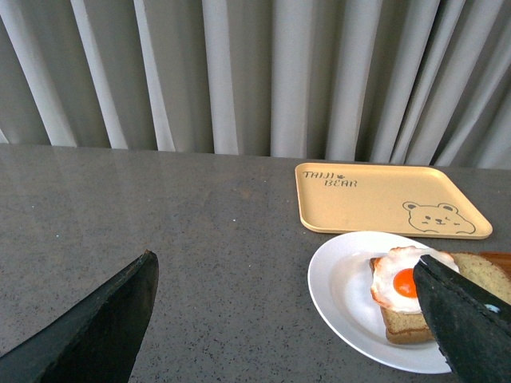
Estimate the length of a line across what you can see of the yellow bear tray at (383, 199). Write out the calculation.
Actual span ≈ 30.3 cm
Opposite edges: (298, 196), (471, 204)
Apparent span = √((471 − 298)² + (204 − 196)²) = 173 px
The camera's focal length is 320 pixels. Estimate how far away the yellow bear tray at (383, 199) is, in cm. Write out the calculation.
Distance from the camera = focal length × actual span ÷ apparent span = 320 × 30.3 ÷ 173 = 56.0 cm
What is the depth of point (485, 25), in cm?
52.3
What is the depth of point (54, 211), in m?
0.548
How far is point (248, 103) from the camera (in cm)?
67.7
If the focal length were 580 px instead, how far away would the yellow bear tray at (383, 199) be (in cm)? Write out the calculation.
Distance from the camera = focal length × actual span ÷ apparent span = 580 × 30.3 ÷ 173 = 101.6 cm
